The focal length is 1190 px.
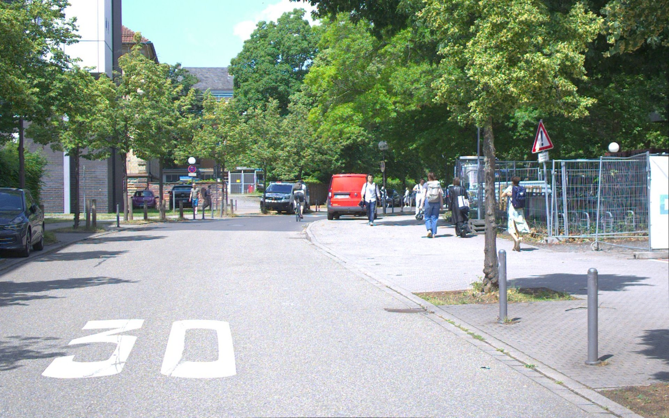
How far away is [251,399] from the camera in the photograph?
8619mm

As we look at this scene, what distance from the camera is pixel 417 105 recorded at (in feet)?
188

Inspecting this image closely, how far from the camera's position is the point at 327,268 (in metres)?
22.1

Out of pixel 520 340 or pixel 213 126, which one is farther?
pixel 213 126

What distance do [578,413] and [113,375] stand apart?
360 cm

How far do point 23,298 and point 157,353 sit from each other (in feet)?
21.0

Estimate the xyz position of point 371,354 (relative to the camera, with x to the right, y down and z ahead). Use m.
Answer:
(0.36, 1.36, 10.88)

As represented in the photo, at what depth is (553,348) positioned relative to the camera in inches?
440

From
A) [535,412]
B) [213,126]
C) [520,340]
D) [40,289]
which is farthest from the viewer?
[213,126]

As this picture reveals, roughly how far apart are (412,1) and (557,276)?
17.8 m

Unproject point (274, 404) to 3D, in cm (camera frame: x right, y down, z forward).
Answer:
(-40, 138, 833)

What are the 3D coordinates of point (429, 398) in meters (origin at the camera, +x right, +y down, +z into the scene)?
(0.71, 1.39, 8.64)

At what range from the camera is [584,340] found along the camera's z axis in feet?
38.0

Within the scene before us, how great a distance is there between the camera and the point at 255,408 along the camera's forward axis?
26.4 ft

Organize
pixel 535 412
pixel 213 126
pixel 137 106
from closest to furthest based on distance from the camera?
pixel 535 412
pixel 137 106
pixel 213 126

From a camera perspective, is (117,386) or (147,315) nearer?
(117,386)

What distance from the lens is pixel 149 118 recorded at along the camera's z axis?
4630 centimetres

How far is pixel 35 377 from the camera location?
30.7ft

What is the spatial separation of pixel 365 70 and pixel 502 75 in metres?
44.6

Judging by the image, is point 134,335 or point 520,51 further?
point 520,51

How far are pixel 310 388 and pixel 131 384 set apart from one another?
53.1 inches

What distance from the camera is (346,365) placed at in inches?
398

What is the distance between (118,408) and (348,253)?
60.4ft
